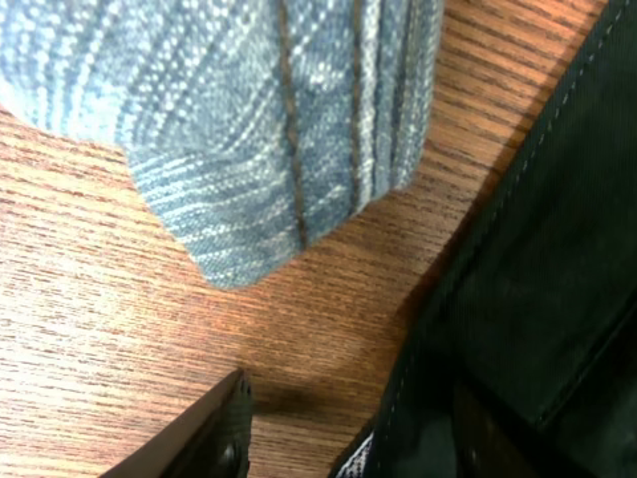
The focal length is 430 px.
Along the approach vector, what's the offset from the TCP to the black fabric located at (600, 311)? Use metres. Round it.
Roughly 0.01 metres ahead of the tips.
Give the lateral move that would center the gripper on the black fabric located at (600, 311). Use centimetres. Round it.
Estimate: 6 centimetres to the right.
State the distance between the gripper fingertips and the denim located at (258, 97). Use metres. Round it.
Approximately 0.07 metres.
